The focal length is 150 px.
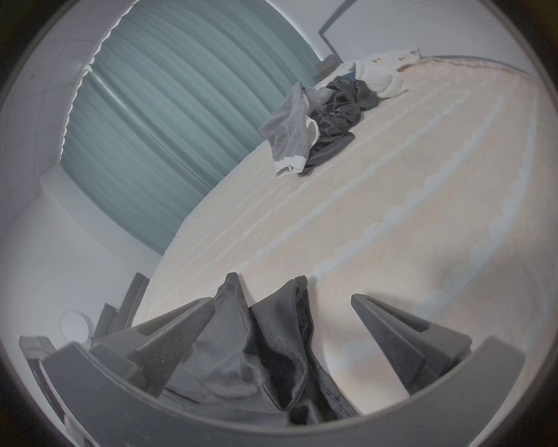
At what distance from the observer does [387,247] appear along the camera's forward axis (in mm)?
109

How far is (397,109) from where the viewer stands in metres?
0.208

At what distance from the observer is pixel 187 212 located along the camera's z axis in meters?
1.737

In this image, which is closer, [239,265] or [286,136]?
[239,265]

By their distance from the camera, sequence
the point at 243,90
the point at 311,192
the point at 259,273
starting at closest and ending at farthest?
the point at 259,273 < the point at 311,192 < the point at 243,90

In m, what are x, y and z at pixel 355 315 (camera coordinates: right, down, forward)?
(0.058, 0.069, 0.095)

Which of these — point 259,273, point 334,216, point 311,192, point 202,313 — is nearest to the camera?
point 202,313

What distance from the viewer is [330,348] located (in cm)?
9.0

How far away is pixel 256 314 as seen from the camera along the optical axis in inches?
5.52

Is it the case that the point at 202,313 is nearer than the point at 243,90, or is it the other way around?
the point at 202,313

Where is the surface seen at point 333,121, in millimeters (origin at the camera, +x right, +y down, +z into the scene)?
(114, -213, 268)

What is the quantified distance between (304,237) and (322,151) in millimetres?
171

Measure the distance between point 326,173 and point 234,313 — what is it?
0.246 m

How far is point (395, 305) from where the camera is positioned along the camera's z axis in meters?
0.081

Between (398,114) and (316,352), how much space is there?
380mm

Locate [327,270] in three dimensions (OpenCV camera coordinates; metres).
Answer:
(0.046, 0.044, 0.136)

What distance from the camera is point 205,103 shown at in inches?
42.58

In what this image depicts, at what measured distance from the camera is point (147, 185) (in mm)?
1430

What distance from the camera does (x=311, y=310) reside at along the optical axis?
0.120 m

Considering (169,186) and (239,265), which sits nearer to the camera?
(239,265)

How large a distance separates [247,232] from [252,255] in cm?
7.1

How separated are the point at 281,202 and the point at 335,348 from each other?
9.04 inches

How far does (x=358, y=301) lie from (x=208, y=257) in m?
0.349
